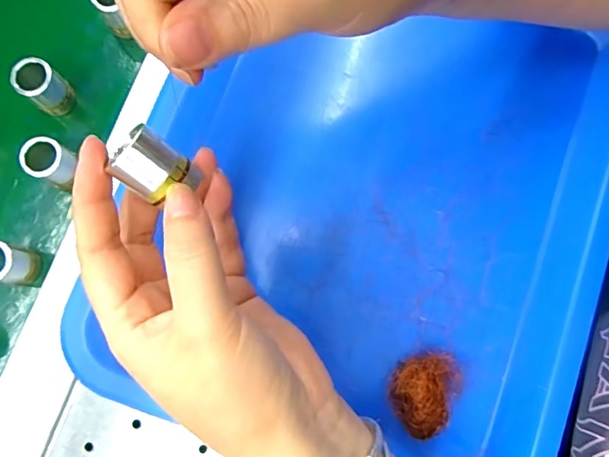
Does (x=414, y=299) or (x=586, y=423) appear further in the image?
(x=414, y=299)

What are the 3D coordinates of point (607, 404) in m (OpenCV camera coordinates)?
(0.137, 0.080, 0.214)

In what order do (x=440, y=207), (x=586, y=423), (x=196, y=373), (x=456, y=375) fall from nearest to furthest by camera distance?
1. (x=196, y=373)
2. (x=586, y=423)
3. (x=456, y=375)
4. (x=440, y=207)

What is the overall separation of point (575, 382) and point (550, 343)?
2.4 cm

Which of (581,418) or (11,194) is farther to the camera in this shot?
(11,194)

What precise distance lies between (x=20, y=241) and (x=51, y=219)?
0.073 feet

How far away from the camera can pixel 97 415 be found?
0.266 meters

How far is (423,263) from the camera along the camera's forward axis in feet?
0.907

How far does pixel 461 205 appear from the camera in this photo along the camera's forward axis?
0.287 metres

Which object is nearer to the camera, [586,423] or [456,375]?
[586,423]

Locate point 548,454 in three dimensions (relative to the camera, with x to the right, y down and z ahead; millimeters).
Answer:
(128, 118, 247)

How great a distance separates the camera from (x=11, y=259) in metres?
0.263

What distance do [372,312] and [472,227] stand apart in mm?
79

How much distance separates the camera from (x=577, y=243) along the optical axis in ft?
0.936

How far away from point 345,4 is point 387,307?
0.570ft

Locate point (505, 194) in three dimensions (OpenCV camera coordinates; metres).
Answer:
(0.123, -0.020, 0.290)

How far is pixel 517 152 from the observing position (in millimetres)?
295

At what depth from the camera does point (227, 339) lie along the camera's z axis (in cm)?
16.6

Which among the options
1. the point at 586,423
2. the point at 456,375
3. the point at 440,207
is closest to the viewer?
the point at 586,423

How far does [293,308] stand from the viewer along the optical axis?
274 millimetres

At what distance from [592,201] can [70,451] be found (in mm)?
334

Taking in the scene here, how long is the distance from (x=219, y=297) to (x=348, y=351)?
0.124 metres

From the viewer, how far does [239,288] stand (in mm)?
218
